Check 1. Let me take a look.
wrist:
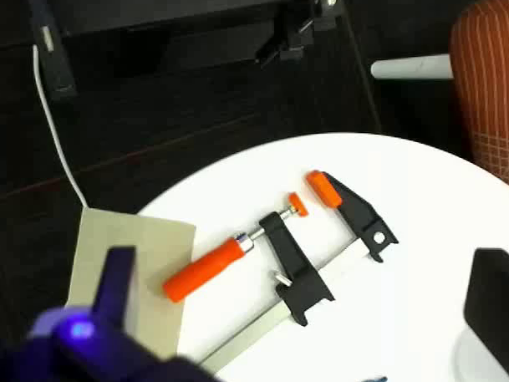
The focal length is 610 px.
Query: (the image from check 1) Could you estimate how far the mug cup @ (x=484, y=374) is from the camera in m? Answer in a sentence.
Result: From where the picture was taken, the mug cup @ (x=484, y=374) is about 0.57m away.
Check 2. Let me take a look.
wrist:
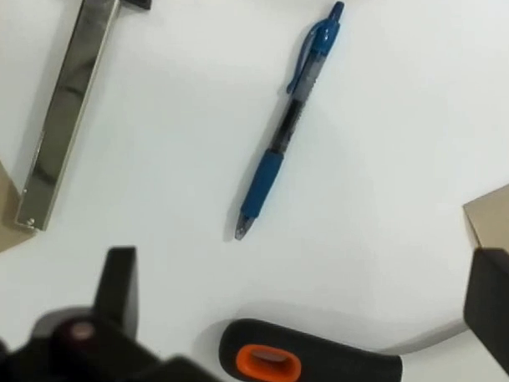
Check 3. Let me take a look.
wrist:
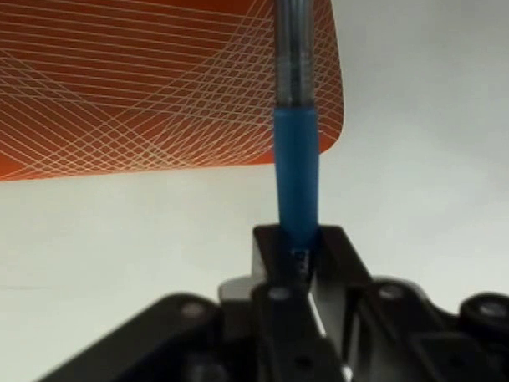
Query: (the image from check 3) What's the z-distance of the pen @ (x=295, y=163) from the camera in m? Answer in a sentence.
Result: The pen @ (x=295, y=163) is at a depth of 0.16m.
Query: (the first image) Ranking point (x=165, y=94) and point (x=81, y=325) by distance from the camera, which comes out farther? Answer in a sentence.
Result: For point (x=165, y=94) versus point (x=81, y=325), the deeper object is point (x=165, y=94).
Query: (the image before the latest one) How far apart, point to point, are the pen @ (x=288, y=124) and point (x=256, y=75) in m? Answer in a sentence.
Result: Point (x=256, y=75) lies at a distance from the pen @ (x=288, y=124) of about 0.03m.
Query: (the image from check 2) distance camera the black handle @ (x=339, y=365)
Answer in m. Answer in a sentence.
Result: From the lens, the black handle @ (x=339, y=365) is about 0.35m away.
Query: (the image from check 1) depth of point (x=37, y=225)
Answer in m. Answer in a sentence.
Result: The camera depth at point (x=37, y=225) is 1.24m.
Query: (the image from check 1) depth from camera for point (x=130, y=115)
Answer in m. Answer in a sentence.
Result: Looking through the camera, point (x=130, y=115) is about 1.31m away.
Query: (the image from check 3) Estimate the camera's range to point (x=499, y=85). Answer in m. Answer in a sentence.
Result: Point (x=499, y=85) appears at a camera distance of 1.21m.
